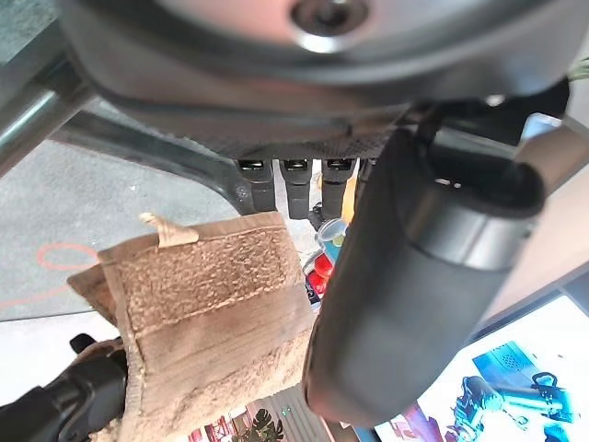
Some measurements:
what's the real distance point (328, 304) to point (82, 171)
Tell me briefly.
Answer:
My estimate is 0.34 m.
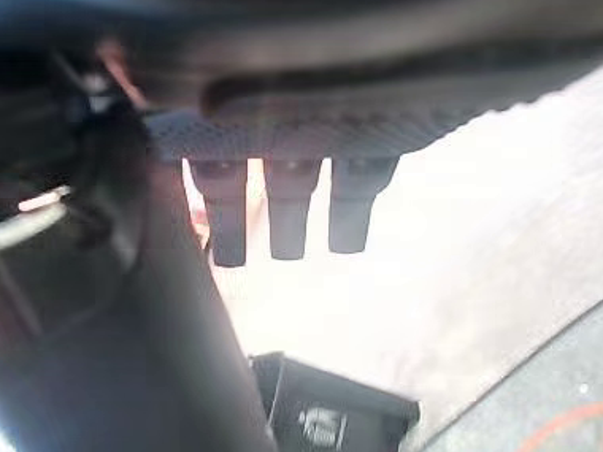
what's the real distance point (183, 219) to point (167, 449)
Tell me briefly.
Answer:
My estimate is 0.03 m.
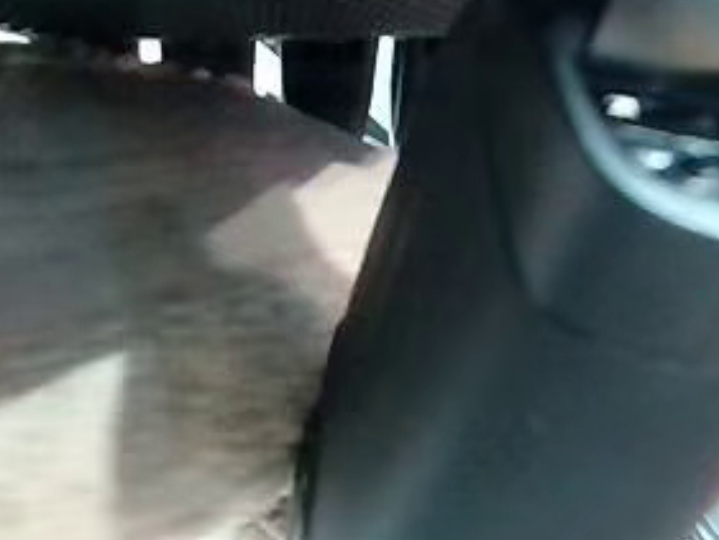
what's the real distance point (454, 185) to point (556, 287)
Tell me briefly.
Answer:
My estimate is 0.01 m.
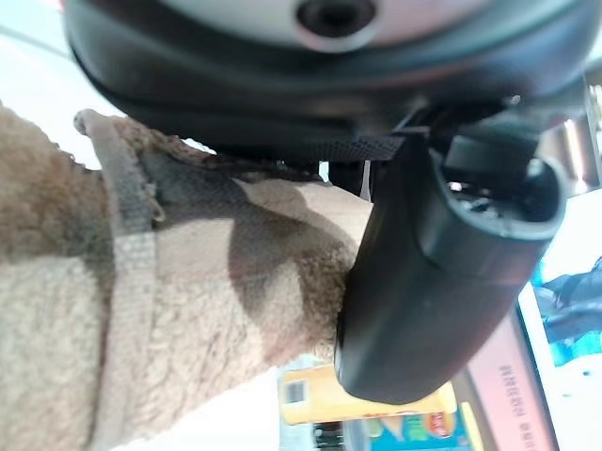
what's the real distance point (130, 296) to point (234, 155)
Tell me briefly.
Answer:
My estimate is 0.04 m.
